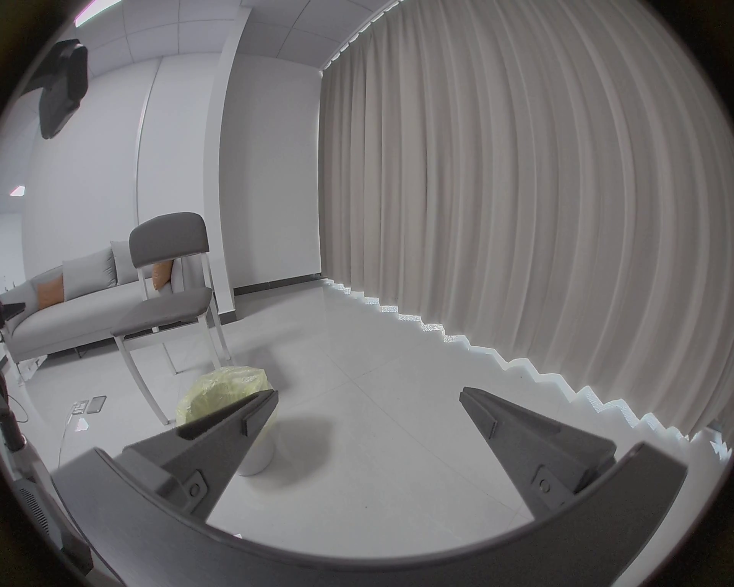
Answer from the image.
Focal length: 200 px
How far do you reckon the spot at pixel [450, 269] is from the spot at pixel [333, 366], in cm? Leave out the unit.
85.4
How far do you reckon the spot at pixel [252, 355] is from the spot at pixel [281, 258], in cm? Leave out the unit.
144.2
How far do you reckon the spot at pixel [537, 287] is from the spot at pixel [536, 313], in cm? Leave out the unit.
12.8
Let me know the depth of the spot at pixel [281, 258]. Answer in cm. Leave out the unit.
218.3
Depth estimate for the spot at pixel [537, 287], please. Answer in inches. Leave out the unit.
28.5
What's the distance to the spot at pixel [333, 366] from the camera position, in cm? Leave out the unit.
95.8
